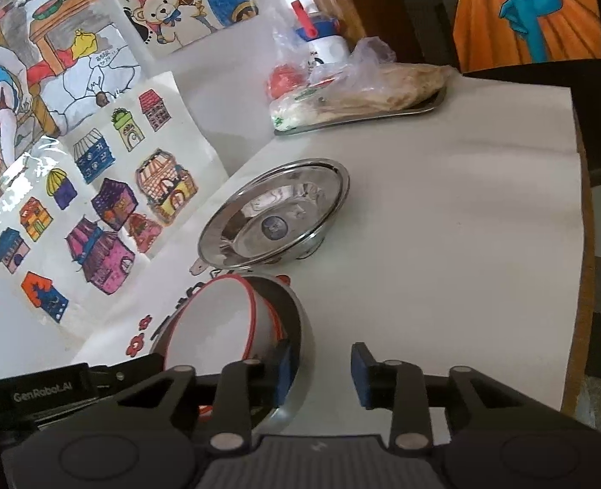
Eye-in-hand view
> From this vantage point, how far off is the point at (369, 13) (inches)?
20.7 inches.
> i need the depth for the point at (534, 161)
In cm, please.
23.8 centimeters.
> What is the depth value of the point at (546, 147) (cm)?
24.6 centimeters.
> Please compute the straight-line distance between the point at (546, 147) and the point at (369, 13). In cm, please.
49.0 centimeters.
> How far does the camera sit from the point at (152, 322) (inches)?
12.8 inches.
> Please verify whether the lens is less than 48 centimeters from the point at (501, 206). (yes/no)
Yes.
